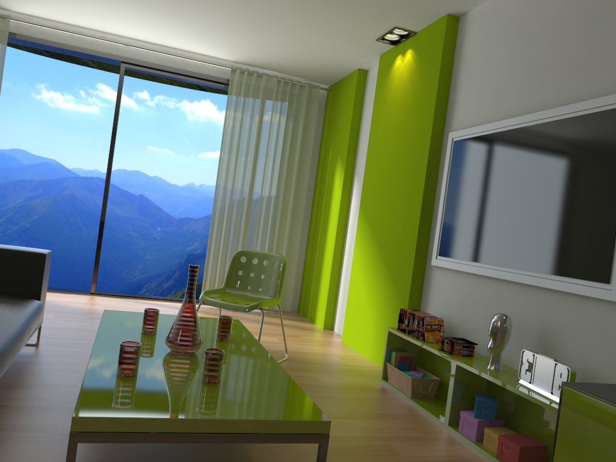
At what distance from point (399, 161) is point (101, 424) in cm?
318

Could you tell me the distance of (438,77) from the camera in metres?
3.81

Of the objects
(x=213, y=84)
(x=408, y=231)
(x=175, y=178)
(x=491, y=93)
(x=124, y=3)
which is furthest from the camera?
(x=175, y=178)

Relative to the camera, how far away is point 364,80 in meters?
5.36

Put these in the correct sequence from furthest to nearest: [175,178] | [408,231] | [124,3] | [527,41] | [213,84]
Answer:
1. [175,178]
2. [213,84]
3. [124,3]
4. [408,231]
5. [527,41]

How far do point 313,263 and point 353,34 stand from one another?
2.48 m

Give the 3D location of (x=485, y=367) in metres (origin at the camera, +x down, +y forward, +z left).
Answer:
(0.72, 2.81, -0.94)

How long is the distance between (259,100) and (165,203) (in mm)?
6449

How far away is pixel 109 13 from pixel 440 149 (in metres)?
3.15

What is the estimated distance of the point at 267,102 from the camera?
584 centimetres

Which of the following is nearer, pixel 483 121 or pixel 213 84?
pixel 483 121

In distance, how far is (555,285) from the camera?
8.62 ft

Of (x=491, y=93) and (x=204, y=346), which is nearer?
(x=204, y=346)

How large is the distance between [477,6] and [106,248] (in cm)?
961

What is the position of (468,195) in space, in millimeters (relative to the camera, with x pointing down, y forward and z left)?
(-225, 3414, -1026)

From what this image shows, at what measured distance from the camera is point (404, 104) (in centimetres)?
427

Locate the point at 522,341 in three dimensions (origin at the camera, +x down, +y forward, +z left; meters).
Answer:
(0.59, 2.84, -1.14)

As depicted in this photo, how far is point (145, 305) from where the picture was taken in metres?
5.32

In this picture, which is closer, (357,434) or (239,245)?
(357,434)

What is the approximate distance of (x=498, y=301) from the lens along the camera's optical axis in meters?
3.06

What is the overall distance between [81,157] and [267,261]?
22.7ft

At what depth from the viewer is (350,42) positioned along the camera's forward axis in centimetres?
464

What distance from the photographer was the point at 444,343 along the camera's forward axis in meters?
3.09
